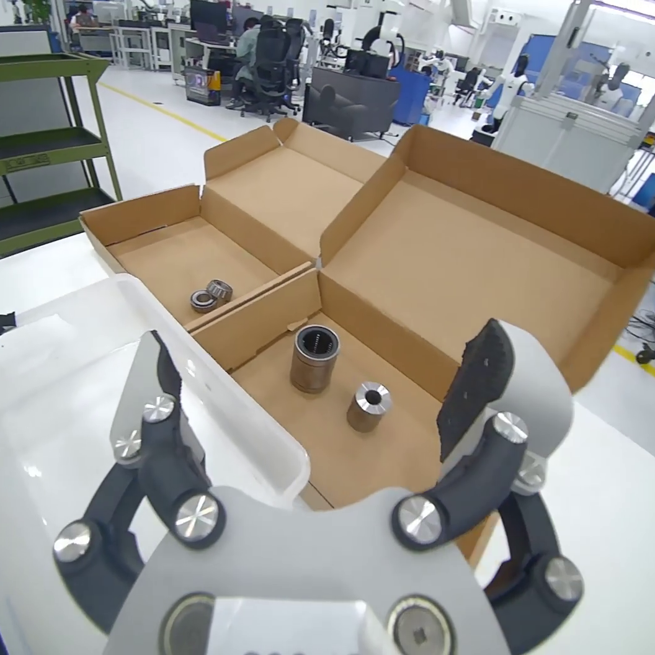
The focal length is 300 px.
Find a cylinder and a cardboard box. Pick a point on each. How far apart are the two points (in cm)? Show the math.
Cylinder: pixel (311, 378), depth ≈ 33.8 cm
Cardboard box: pixel (283, 183), depth ≈ 56.4 cm
Offset across the image ≈ 32.7 cm
Depth offset = 56.4 - 33.8 = 22.6 cm
Distance = sqrt(offset across the image^2 + depth offset^2) = sqrt(32.7^2 + 22.6^2) = 39.7 cm
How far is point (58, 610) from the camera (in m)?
0.201
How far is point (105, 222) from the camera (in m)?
0.477
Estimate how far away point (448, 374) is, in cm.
34.7
